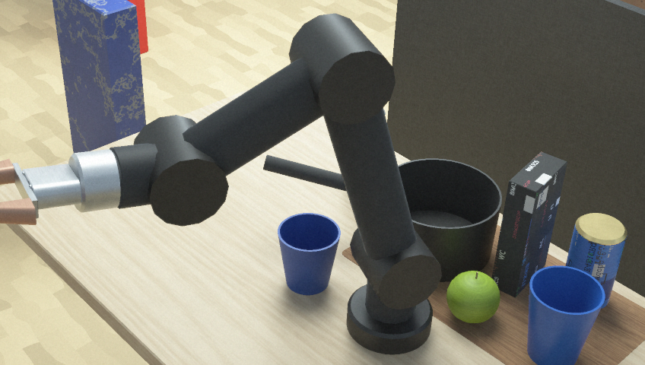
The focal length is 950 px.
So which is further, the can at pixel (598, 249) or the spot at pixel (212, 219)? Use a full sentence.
Out of the can at pixel (598, 249) and the spot at pixel (212, 219), the one further from the camera is the spot at pixel (212, 219).

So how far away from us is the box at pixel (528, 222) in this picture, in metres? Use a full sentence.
The distance between the lens and the box at pixel (528, 222) is 1.218 m.

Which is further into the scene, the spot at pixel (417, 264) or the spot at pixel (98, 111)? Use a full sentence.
Of the pair the spot at pixel (417, 264) and the spot at pixel (98, 111), the one farther out is the spot at pixel (98, 111).

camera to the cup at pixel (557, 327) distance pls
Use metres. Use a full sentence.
Looking through the camera, the cup at pixel (557, 327) is about 1.128 m away.

